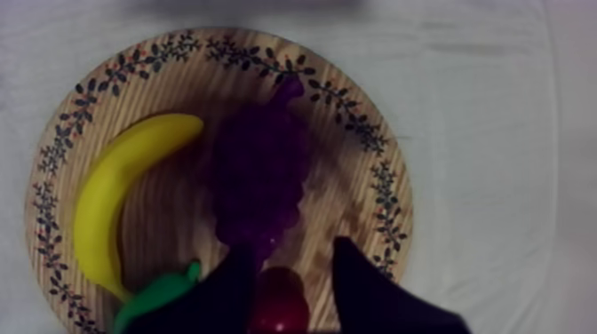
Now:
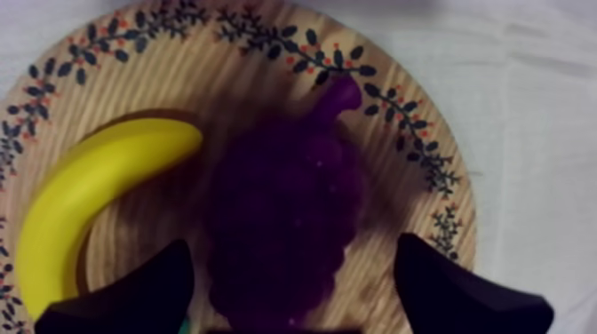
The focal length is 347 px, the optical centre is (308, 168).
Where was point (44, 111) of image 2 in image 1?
[89, 116]
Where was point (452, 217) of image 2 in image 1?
[387, 169]
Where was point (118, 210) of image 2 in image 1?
[146, 182]
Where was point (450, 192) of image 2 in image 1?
[382, 151]
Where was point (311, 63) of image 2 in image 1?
[271, 70]
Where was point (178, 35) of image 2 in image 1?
[181, 58]
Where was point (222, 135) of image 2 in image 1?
[216, 123]
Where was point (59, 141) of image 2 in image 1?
[101, 136]
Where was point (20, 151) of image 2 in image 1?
[71, 146]
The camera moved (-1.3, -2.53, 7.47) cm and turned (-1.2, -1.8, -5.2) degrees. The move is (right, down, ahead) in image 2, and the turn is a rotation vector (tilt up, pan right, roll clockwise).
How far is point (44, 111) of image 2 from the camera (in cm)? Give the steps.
In image 1: (89, 116)
Lens distortion: too large to triangulate
Depth by eye: about 12.7 cm
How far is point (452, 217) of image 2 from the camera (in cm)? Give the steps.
In image 1: (387, 169)
Lens distortion: too large to triangulate
Depth by eye: about 18.0 cm
